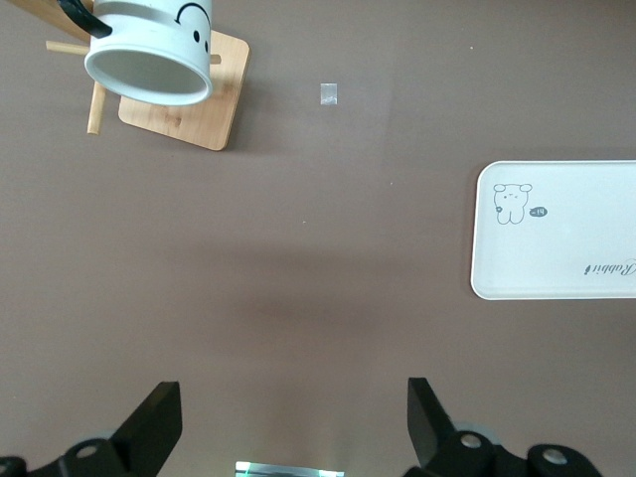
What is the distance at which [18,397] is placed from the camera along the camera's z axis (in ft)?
2.136

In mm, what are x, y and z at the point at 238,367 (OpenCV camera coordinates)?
(-137, 207, 641)

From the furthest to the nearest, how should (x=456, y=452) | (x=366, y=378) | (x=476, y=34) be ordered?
1. (x=366, y=378)
2. (x=476, y=34)
3. (x=456, y=452)

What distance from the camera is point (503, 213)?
1.953 feet

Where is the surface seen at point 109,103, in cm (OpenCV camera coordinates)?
(-31.2, -20.5, 56.3)

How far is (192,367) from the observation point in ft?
2.104

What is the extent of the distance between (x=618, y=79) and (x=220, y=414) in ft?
2.682

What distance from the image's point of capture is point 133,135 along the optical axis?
22.51 inches

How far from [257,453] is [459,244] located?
49.8cm

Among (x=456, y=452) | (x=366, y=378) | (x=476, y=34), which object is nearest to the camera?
(x=456, y=452)

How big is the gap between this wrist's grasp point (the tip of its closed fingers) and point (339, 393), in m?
0.525

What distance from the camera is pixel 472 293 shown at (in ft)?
2.034

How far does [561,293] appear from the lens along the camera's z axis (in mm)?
619

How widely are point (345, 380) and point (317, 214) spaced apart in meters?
0.284

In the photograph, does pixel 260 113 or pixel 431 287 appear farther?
pixel 431 287

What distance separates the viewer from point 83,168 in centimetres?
58.0

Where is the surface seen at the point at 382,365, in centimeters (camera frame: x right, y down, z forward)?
(10.2, 20.4, 64.2)

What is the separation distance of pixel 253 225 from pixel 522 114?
43.6 centimetres

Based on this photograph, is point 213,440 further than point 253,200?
Yes

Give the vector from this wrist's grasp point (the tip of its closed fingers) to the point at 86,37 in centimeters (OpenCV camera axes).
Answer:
(-18.4, -23.3, 15.2)

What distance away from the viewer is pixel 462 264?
0.611 m

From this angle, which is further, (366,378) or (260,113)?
(366,378)

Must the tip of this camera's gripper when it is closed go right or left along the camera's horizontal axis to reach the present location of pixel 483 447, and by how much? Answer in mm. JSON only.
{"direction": "right", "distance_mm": 53}

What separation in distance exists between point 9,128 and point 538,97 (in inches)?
30.95

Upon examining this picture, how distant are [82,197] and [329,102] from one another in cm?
40.3

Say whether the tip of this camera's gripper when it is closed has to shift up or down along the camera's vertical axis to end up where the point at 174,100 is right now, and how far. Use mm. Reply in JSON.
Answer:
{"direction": "up", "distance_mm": 196}

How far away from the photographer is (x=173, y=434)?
0.461 ft
